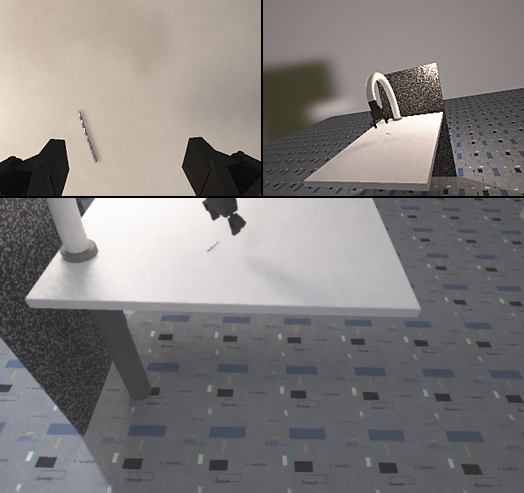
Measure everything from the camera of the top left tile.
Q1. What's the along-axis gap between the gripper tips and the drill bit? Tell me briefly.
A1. 72 mm or so.

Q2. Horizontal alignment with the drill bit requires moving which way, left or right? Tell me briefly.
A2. Left, judging by the image.

